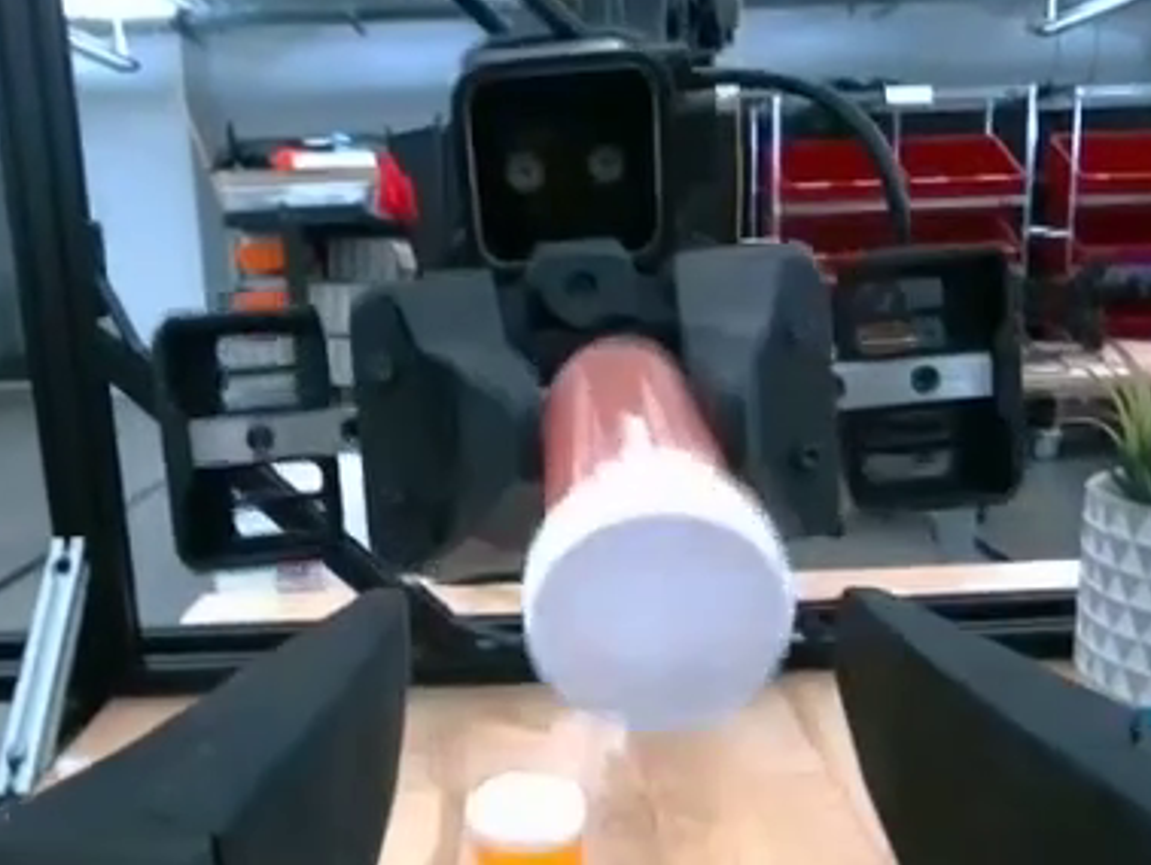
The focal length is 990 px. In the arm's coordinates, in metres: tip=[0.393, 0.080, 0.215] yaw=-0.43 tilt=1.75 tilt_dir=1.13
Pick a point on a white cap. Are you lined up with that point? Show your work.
White cap: pixel (659, 610)
Spot straight below the gripper: (621, 623)
Offset right in the picture ≈ 0.002 m
Offset up in the picture ≈ -0.014 m
Picture right, in the arm's axes = (cos(yaw), sin(yaw)) = (cos(-0.43), sin(-0.43)) = (0.909, -0.417)
Picture up, in the arm's axes = (-sin(yaw), cos(yaw)) = (0.417, 0.909)
Move = offset right * picture right + offset up * picture up = 0.002 * (0.909, -0.417) + (-0.014) * (0.417, 0.909) = (-0.004, -0.014) m
New position = tip + move = (0.393, 0.080) + (-0.004, -0.014) = (0.389, 0.066) m
Length of the move = sqrt((-0.004)^2 + (-0.014)^2) = 0.015 m
Lined up (within 0.02 m)? 0.015 < 0.02, so yes
